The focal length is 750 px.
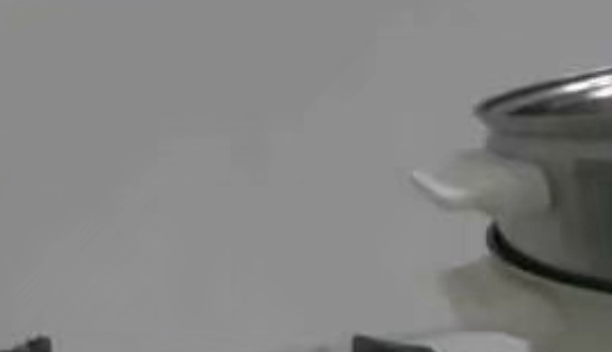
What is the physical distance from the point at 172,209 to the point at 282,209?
0.099 meters

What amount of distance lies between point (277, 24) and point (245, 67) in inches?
1.83

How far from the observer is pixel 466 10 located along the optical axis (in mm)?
679

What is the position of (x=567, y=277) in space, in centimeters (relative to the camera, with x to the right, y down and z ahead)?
(11.2, 4.5, 35.6)

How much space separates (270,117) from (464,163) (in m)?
0.301

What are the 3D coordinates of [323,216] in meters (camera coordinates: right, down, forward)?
(0.012, 0.036, 0.688)

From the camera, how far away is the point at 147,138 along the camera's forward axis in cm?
66.0

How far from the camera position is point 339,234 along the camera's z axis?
691 mm

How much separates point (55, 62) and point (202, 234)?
202 mm

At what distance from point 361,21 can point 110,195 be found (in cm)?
26.9

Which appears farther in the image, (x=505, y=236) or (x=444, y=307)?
(x=444, y=307)

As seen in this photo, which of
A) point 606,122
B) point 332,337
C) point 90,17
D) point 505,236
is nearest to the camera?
point 606,122

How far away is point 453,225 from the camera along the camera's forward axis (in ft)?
2.306

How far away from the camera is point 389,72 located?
2.224 ft

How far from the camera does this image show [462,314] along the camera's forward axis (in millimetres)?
399

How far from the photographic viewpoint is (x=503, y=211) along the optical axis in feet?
1.211

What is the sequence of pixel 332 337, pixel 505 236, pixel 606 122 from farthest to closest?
pixel 332 337, pixel 505 236, pixel 606 122

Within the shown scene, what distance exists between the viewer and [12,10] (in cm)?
63.1

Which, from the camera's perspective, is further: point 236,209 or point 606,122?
point 236,209

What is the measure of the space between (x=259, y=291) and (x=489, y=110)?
33.6cm

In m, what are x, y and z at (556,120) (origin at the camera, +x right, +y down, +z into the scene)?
(0.105, -0.024, 0.350)

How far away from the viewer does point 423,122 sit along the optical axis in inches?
27.07

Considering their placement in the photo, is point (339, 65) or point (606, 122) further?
point (339, 65)
